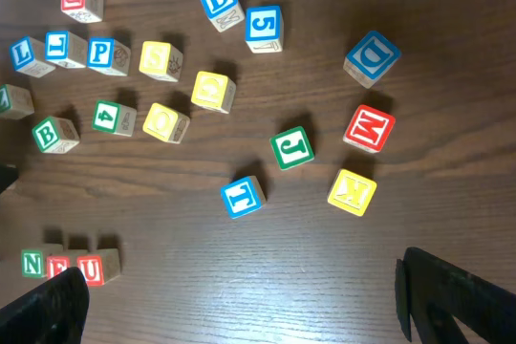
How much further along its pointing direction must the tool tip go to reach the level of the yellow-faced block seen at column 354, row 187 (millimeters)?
151 millimeters

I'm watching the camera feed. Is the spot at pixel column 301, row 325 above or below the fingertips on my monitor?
below

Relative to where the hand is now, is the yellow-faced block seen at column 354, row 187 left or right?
right

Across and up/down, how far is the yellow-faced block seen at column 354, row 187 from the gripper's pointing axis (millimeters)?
right 97 millimeters, then down 45 millimeters

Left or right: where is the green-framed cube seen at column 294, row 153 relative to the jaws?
right

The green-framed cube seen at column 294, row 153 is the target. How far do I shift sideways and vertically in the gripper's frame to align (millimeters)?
right 51 millimeters, then down 25 millimeters

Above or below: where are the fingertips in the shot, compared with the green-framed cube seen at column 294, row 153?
below

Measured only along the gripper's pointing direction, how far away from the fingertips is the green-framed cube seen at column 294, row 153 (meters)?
0.174 meters

